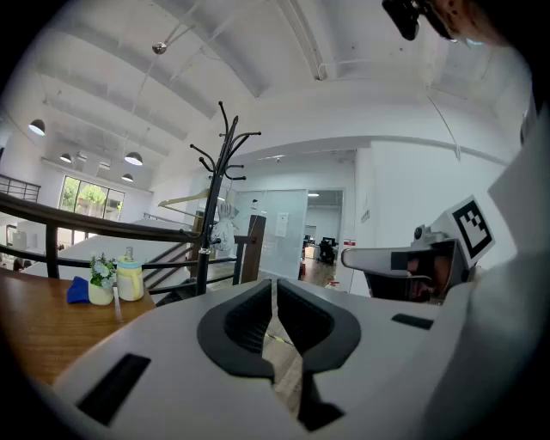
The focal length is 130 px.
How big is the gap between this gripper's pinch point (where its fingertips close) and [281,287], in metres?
0.01

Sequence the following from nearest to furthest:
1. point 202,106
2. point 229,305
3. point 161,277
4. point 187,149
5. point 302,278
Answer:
point 229,305
point 161,277
point 202,106
point 187,149
point 302,278

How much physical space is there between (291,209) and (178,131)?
3969mm

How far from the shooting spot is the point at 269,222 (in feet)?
11.95

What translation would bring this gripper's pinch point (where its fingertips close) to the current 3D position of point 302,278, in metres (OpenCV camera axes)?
(0.868, 1.788, 3.673)

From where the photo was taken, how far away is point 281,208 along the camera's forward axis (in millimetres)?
3531

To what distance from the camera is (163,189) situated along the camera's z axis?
3536 millimetres

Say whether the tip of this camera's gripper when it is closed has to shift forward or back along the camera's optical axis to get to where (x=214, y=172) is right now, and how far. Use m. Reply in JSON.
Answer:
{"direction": "forward", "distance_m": 0.467}

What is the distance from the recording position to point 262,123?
1.70m

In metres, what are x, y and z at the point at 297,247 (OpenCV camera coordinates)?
(0.611, 0.722, 3.250)

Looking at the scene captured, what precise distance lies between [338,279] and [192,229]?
9.452ft

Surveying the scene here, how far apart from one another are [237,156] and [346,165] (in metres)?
2.58

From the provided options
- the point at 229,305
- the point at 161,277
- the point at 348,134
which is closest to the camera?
the point at 229,305

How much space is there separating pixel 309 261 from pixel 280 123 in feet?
16.25

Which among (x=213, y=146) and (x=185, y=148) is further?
(x=185, y=148)

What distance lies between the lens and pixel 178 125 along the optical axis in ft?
8.51

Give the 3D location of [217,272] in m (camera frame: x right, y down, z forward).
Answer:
(-1.494, 1.441, 3.159)

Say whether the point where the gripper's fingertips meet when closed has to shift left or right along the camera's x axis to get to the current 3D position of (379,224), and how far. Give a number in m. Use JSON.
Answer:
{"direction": "right", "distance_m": 0.822}

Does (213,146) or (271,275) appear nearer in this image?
(213,146)

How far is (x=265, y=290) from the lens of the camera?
0.09 m

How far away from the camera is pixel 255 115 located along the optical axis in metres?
1.82

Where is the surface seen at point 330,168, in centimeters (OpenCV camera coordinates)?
(142.7, -127.0, 300.7)

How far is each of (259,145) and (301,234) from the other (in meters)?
2.30

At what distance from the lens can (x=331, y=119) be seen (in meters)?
1.24

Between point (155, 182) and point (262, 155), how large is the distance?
15.685ft

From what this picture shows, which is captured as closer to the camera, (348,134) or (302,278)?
(348,134)

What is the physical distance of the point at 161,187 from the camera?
11.993 feet
